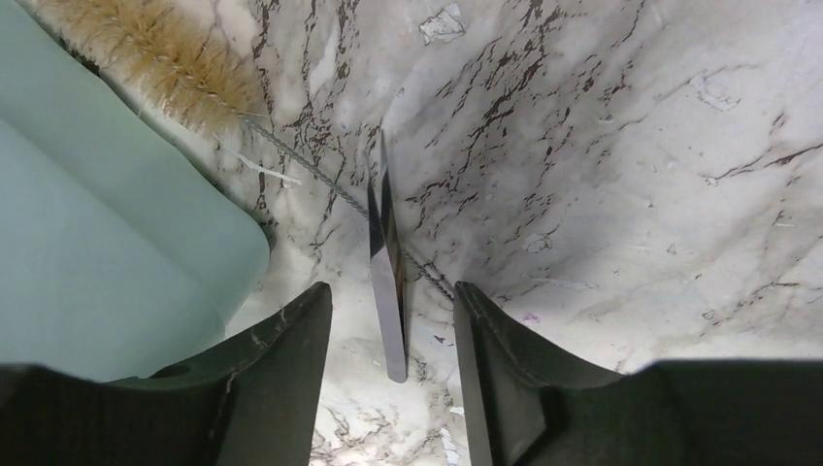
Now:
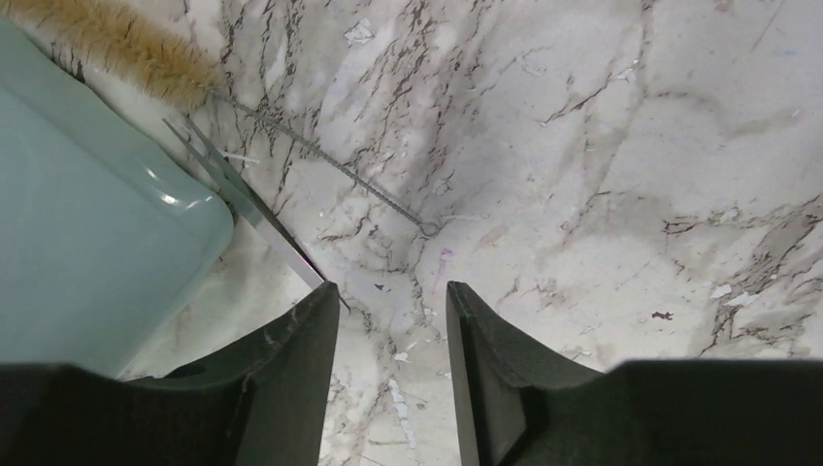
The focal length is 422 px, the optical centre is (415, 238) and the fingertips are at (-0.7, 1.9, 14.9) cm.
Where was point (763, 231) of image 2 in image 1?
out of view
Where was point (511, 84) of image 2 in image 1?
[673, 119]
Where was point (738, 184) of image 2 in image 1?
out of view
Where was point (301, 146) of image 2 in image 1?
[353, 170]
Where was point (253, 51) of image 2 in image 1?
[294, 43]
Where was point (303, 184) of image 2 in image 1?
[353, 215]
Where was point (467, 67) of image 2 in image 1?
[604, 87]
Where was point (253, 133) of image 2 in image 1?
[294, 148]
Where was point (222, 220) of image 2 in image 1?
[257, 244]
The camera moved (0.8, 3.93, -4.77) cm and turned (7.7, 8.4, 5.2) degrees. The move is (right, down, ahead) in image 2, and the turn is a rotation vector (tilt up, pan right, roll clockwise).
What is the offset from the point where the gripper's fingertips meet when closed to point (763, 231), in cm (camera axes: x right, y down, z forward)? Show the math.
Match in image 1: out of view, so can't triangulate
Estimated depth ≈ 17.3 cm
Right of the camera ≈ 14.5 cm
Down from the camera ≈ -0.3 cm
From the fingertips = (right, down, depth) - fingertips = (14.5, -0.3, 17.3) - (-0.7, 1.9, 14.9) = (15.2, -2.2, 2.4) cm
Between the fingers? no
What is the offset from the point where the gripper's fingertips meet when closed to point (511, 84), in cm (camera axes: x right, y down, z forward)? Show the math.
Match in image 1: (673, 119)
Lens distortion: small
Without the rotation = (673, 119) rotated by (-7.7, -8.4, -5.2) degrees = (581, 167)
Disparity in y = 167 - 84 = 83 px
Pixels from centre = 167 - 238 = -71 px
Depth = (focal length · move down - pixels from centre · move ahead) / disparity = (422 · 3.93 - (-71) · (-4.77)) / 83 = (1658.46 - 338.67) / 83 = 1319.79 / 83 = 15.9 cm
Right of the camera = (x - centre x) · depth / focal length = (511 - 415) · 15.9 / 422 = 3.6 cm
Down from the camera = (y - centre y) · depth / focal length = (84 - 238) · 15.9 / 422 = -5.8 cm
From the fingertips = (right, down, depth) - fingertips = (3.6, -5.8, 15.9) - (-0.7, 1.9, 14.9) = (4.3, -7.7, 1.0) cm
Between the fingers? no
